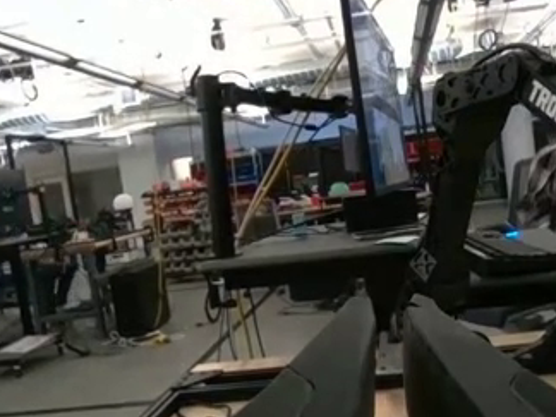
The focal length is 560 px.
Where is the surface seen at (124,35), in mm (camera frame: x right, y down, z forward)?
(-1311, -1502, 5019)

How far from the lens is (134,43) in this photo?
5032mm

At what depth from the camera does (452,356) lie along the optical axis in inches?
2.95

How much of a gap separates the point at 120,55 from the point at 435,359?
17.555 feet

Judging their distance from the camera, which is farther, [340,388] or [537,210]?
[537,210]

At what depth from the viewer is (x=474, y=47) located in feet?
15.59

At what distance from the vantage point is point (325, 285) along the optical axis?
3.705 ft

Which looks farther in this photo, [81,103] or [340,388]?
[81,103]

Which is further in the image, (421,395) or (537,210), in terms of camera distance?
(537,210)

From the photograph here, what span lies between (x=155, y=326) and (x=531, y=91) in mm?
4005

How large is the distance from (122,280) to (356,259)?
3301 millimetres

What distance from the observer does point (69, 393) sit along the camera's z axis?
323.8 centimetres

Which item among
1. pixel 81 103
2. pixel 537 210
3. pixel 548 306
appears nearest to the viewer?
pixel 548 306

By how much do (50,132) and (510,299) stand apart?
5042 mm

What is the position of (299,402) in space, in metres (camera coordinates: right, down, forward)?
(0.003, 0.023, 0.064)

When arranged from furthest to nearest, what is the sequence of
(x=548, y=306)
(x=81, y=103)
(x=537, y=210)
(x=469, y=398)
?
(x=81, y=103)
(x=537, y=210)
(x=548, y=306)
(x=469, y=398)

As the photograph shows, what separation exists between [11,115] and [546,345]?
532.0 cm

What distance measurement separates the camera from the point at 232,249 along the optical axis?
1.20m

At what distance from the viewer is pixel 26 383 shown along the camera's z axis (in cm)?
354.4

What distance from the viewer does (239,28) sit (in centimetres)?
488.9

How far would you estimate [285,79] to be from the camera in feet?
16.28

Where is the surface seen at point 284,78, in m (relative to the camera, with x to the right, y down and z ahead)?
(0.071, -1.148, 4.958)

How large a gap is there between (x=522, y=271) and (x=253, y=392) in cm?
57.0
